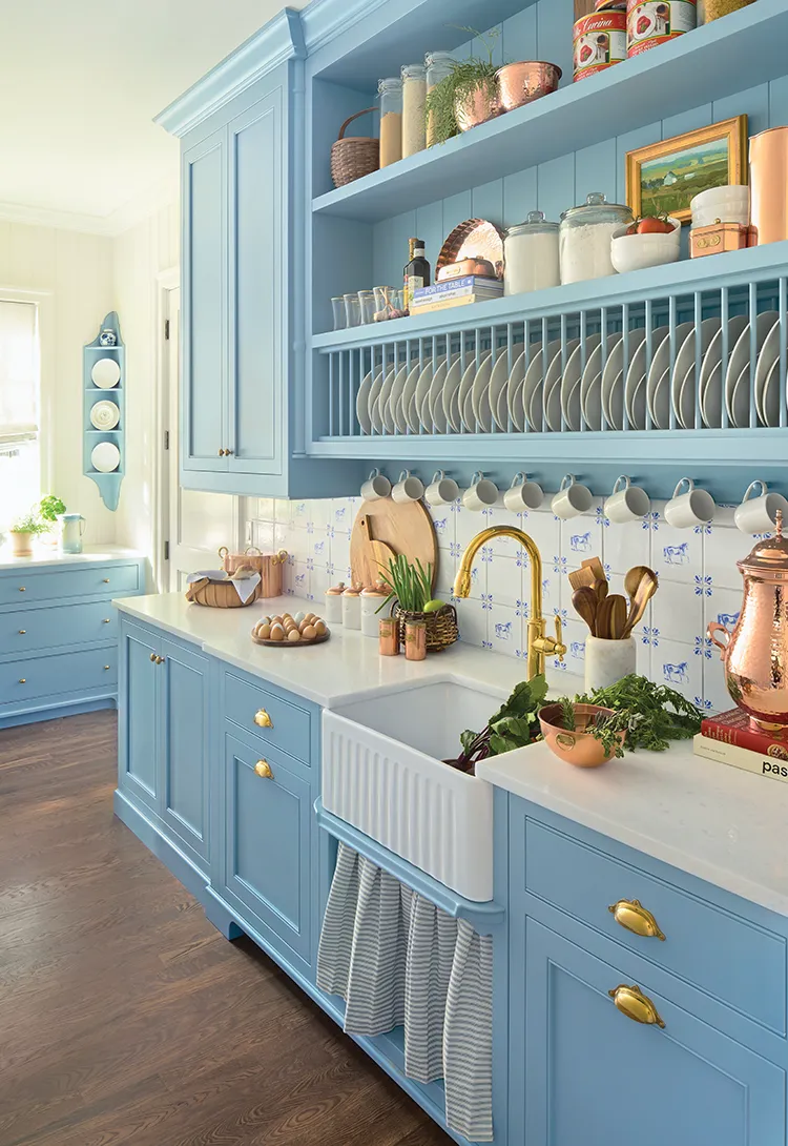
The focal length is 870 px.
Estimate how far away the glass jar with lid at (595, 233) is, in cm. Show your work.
Edges: (595, 192), (595, 279)
Real size ≈ 17.6 cm
Apparent size = 279 − 192 = 87 px
Distance = focal length × real size / apparent size = 870 × 17.6 / 87 = 176.0 cm
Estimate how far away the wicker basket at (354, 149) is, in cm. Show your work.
Edges: (376, 108), (335, 187)
Real size ≈ 25.7 cm
Apparent size = √((376 − 335)² + (187 − 108)²) = 89 px
Distance = focal length × real size / apparent size = 870 × 25.7 / 89 = 251.2 cm
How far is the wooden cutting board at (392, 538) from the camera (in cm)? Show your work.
Edges: (379, 498), (379, 589)
Real size ≈ 29.1 cm
Apparent size = 589 − 498 = 91 px
Distance = focal length × real size / apparent size = 870 × 29.1 / 91 = 278.2 cm
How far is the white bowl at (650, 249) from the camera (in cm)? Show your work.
Edges: (610, 251), (680, 236)
Real size ≈ 13.4 cm
Apparent size = √((680 − 610)² + (251 − 236)²) = 72 px
Distance = focal length × real size / apparent size = 870 × 13.4 / 72 = 161.9 cm
